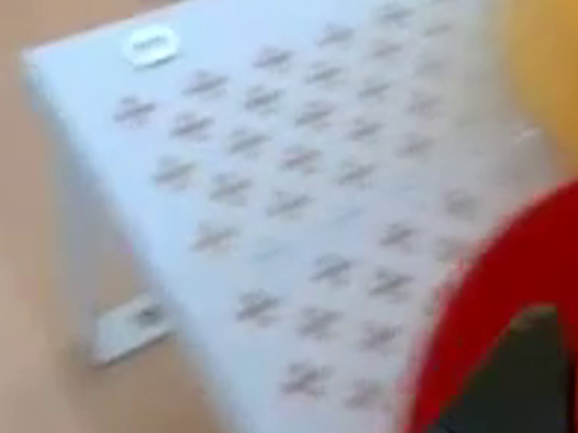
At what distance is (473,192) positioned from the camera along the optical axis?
195 mm

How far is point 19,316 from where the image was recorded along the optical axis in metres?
0.317

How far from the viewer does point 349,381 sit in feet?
0.564

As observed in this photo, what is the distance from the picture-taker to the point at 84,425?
0.989 feet

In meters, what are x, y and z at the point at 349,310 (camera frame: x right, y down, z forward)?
(0.012, 0.017, 0.179)

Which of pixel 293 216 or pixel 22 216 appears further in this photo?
pixel 22 216

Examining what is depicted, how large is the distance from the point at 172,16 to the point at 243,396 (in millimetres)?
85

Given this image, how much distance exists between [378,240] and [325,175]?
0.69 inches

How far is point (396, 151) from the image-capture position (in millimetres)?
198

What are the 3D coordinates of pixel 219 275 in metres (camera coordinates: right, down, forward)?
(-0.012, 0.011, 0.179)

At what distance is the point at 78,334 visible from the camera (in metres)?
0.310

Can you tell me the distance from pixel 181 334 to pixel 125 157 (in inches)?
1.42

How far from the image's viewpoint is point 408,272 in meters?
0.184

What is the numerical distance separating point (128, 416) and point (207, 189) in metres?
0.137

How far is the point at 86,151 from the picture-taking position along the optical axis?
0.189 metres

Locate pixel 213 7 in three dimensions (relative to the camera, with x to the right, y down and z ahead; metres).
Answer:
(-0.015, -0.045, 0.211)

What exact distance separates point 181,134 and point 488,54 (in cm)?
7.3

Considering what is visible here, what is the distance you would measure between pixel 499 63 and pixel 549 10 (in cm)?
4.2

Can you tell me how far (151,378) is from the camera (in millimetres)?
311
